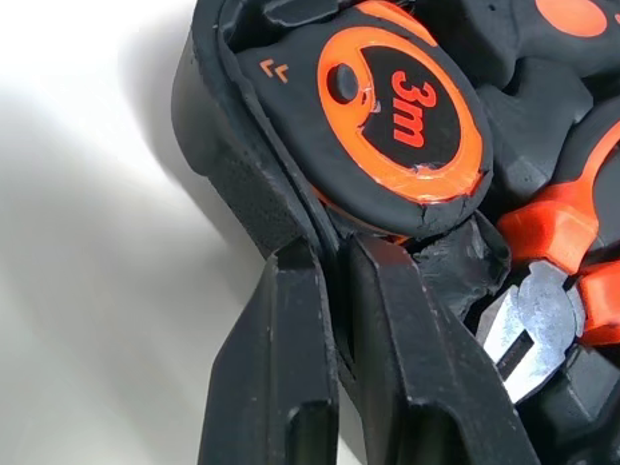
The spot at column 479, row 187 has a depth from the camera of 11.7 cm.
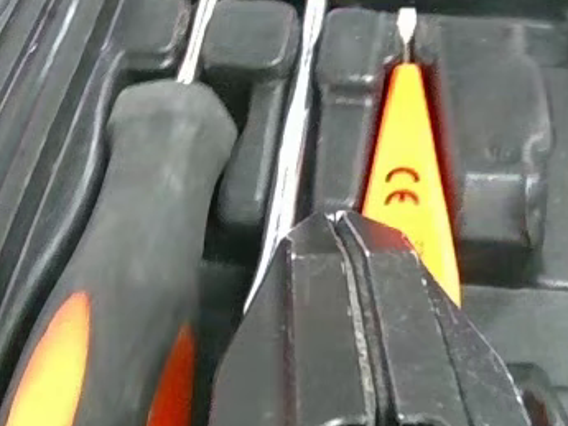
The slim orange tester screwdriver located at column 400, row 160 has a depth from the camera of 11.2 cm.
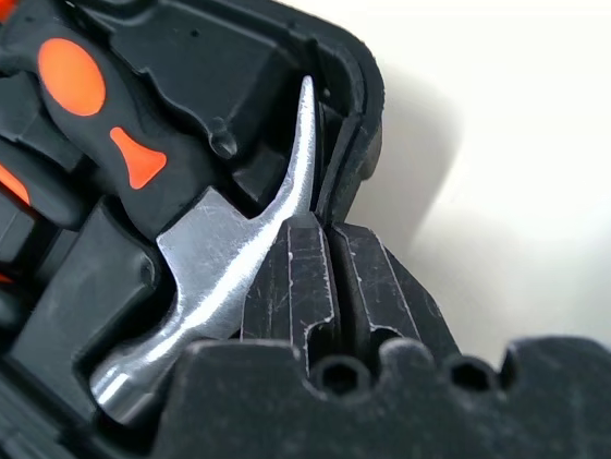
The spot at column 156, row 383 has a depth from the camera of 10.8 cm.
